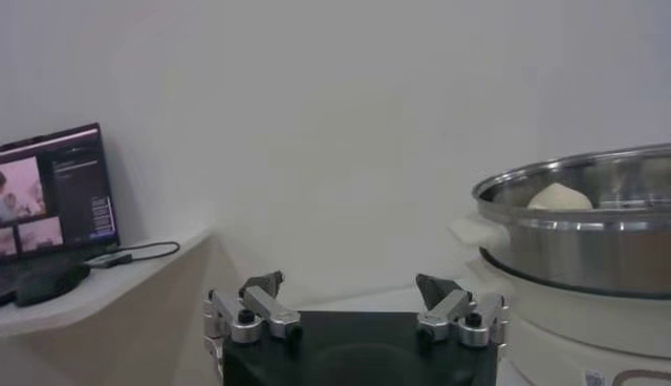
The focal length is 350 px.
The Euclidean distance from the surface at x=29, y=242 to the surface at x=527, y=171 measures 91.4 centimeters.
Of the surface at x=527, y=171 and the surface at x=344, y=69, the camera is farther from the surface at x=344, y=69.
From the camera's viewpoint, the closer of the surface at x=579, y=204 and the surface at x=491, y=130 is the surface at x=579, y=204.
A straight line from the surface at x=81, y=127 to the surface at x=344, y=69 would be 52.4 centimeters long.
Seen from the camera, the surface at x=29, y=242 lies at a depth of 68.1 centimeters.
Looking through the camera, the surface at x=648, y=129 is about 62.2 centimeters away.
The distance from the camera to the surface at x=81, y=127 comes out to 66.6 centimeters.
